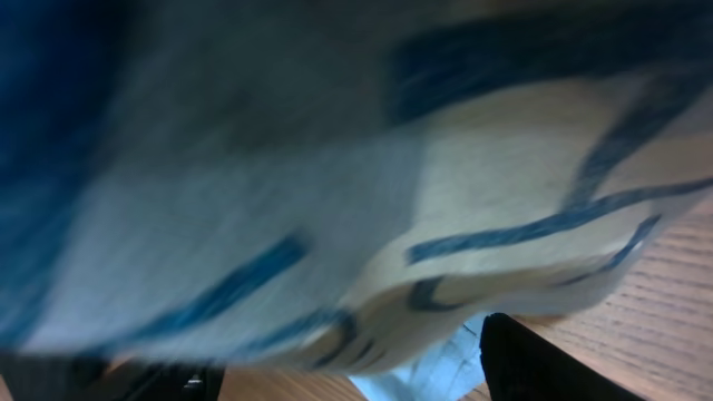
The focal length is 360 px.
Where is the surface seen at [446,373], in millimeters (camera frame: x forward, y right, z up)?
(234, 61, -114)

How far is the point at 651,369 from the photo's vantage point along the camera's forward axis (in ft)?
0.638

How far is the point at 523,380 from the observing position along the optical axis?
7.3cm

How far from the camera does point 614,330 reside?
0.678 ft

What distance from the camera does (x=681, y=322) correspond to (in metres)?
0.196

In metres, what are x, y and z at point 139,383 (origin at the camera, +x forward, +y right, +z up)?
(0.058, -0.035, -0.030)

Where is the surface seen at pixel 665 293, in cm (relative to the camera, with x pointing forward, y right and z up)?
(20.3, 17.7, -5.4)

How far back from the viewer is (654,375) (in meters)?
0.193

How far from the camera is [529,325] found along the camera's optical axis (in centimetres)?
22.4

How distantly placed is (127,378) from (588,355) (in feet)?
0.776

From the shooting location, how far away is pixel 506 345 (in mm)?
84

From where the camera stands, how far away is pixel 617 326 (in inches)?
8.14

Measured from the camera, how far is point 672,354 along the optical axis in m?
0.193
